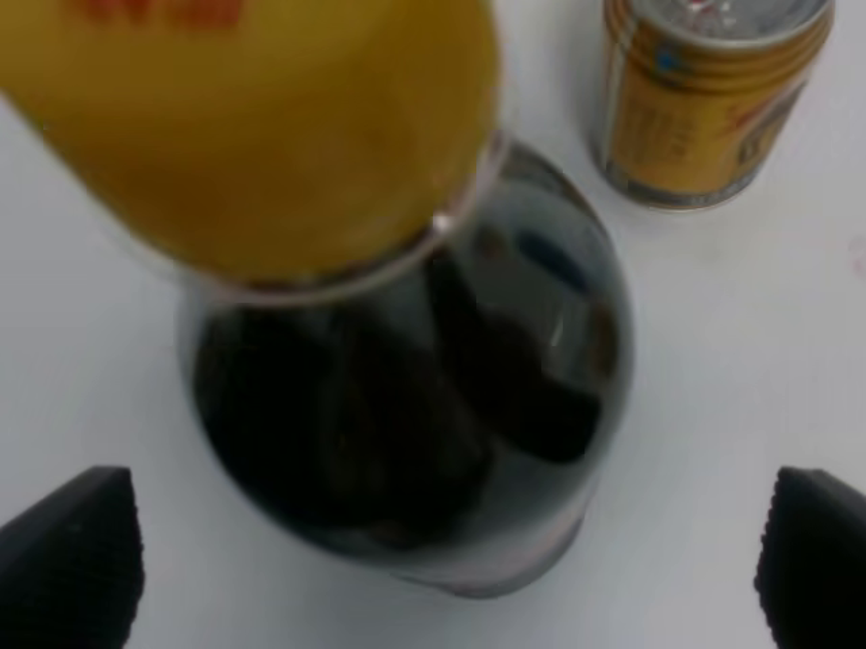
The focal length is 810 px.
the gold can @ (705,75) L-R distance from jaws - right by 0.070 m
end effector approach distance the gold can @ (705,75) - 0.133 m
